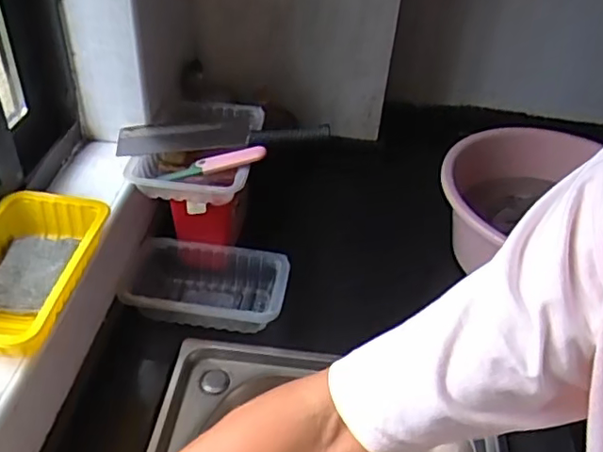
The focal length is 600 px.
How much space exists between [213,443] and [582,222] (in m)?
0.246

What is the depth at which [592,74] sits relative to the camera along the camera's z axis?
1.079 meters

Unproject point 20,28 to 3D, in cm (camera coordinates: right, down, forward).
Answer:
(-37.0, -25.9, 79.0)

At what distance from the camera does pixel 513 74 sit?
1.127 m

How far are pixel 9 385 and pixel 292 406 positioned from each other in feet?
1.094

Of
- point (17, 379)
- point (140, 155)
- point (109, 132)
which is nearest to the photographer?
point (17, 379)

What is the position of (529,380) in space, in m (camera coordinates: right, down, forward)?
(0.115, 0.078, 0.302)

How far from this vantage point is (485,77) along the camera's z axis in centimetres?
114.2

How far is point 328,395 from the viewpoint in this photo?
36.6 cm

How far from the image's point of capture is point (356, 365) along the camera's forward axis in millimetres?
374

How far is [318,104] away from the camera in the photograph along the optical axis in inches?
45.70

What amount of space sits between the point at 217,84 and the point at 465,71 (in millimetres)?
472

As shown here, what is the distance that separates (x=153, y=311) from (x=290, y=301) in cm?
19.1

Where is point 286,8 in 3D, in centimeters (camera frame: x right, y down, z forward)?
(-2.5, -36.8, 101.3)

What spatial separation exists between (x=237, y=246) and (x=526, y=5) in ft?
2.209

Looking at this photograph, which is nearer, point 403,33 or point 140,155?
point 140,155

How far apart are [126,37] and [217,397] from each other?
46.8cm

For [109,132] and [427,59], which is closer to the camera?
[109,132]

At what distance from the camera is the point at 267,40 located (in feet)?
3.369

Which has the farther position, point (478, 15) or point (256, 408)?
point (478, 15)

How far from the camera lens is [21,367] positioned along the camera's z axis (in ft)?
1.907

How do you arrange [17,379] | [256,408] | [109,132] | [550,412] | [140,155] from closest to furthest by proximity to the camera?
[550,412], [256,408], [17,379], [140,155], [109,132]

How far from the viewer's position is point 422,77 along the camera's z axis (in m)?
1.206
